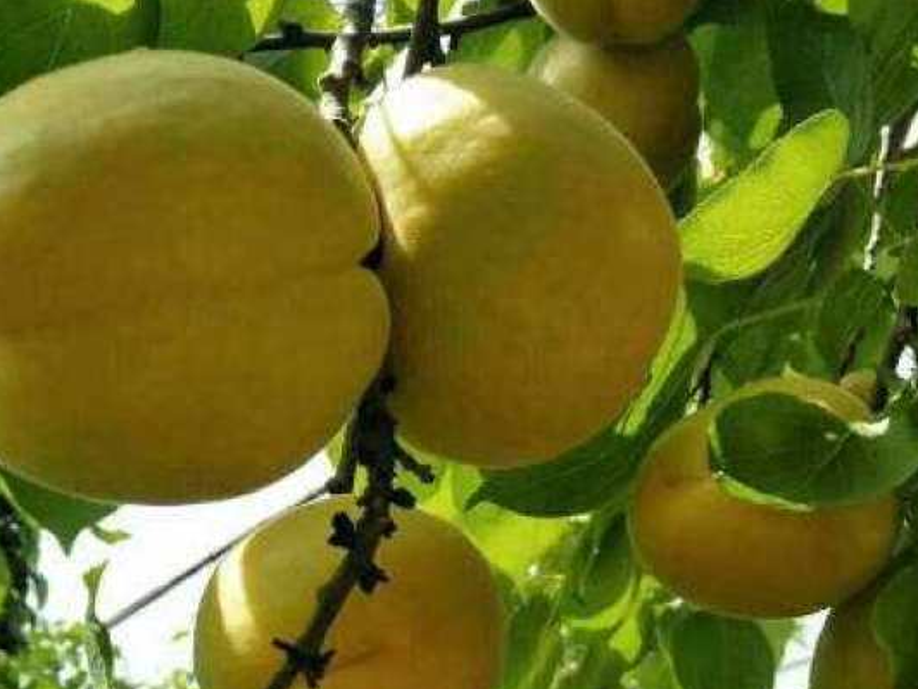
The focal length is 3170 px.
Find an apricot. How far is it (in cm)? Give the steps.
Position in the image: (516, 263)
Opposite edges: (480, 68), (546, 458)
Span in the image = √((546 − 480)² + (458 − 68)²) = 396 px
True span ≈ 5.4 cm
Distance = focal length × true span ÷ span in the image = 3170 × 5.4 ÷ 396 = 43.2 cm
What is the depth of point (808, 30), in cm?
52.9
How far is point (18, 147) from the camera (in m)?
0.408
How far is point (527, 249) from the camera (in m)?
0.429
